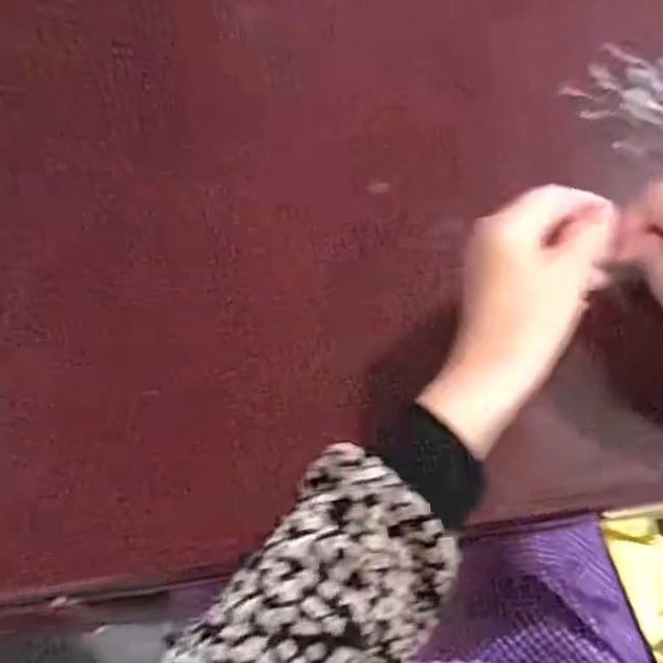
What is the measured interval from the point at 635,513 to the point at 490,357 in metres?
0.920

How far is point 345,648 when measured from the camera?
0.960ft

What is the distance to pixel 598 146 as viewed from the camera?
485 millimetres

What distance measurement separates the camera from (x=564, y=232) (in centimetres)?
36.2

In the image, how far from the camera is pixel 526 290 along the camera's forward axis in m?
0.345

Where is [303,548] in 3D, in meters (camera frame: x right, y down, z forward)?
(-0.010, 0.098, 0.304)

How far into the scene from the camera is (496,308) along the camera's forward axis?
34.6 cm

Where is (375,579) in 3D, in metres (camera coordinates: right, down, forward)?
(0.021, 0.111, 0.296)

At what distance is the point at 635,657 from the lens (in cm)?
50.3

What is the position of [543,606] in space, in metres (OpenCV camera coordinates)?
(0.182, 0.234, 0.543)

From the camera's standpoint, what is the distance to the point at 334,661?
0.291 meters

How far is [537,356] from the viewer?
1.131 feet

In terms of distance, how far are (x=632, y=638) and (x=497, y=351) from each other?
0.360 m

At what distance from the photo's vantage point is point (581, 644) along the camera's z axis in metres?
0.504
